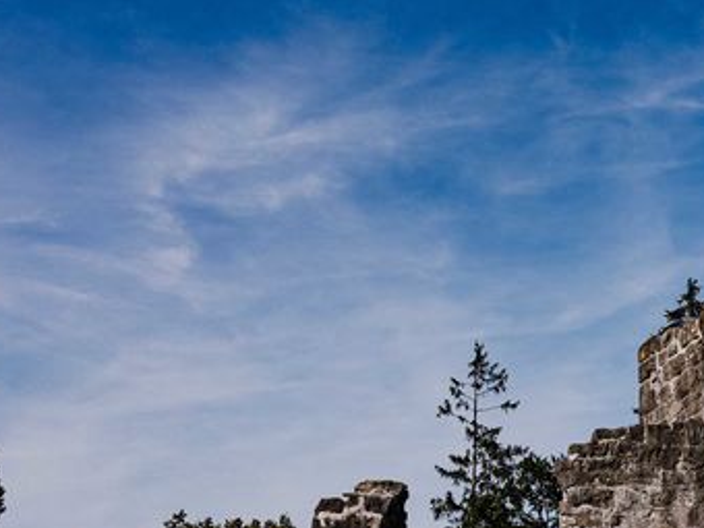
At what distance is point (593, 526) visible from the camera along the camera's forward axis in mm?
12503

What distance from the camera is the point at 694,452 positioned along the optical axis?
12.7 metres

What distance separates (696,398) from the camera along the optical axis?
43.3 ft

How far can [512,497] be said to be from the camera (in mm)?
44057

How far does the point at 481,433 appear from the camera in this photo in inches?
1805
